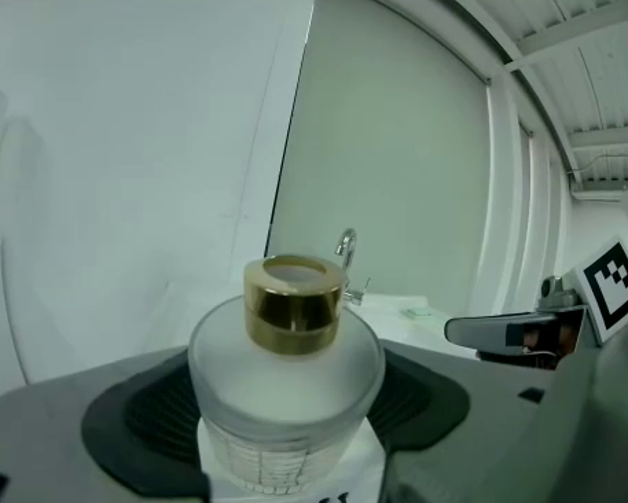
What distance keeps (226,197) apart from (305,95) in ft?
1.911

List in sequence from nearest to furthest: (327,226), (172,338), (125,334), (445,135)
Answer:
(172,338)
(125,334)
(327,226)
(445,135)

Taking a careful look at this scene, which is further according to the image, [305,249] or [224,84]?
[305,249]

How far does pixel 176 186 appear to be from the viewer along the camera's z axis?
501 millimetres

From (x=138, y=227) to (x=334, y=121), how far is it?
33.66 inches

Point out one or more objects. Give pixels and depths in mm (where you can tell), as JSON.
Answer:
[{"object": "round frosted-glass bottle", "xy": [287, 381]}, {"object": "gold cap", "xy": [292, 301], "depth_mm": 64}]

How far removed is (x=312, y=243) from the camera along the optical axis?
840 millimetres

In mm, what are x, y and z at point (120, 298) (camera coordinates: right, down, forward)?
(-600, 160, 476)

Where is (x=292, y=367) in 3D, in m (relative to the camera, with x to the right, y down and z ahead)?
(-0.007, 0.042, 0.069)

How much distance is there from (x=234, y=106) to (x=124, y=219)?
0.486 meters

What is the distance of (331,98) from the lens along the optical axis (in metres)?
0.795

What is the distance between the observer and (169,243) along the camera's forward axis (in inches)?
20.37

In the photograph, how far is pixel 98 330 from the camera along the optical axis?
450 mm

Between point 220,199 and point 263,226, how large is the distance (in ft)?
0.494

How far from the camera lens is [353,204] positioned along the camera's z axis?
2.926 ft

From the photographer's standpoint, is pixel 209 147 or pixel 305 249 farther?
pixel 305 249

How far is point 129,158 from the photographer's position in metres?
0.433

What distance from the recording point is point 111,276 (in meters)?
0.459
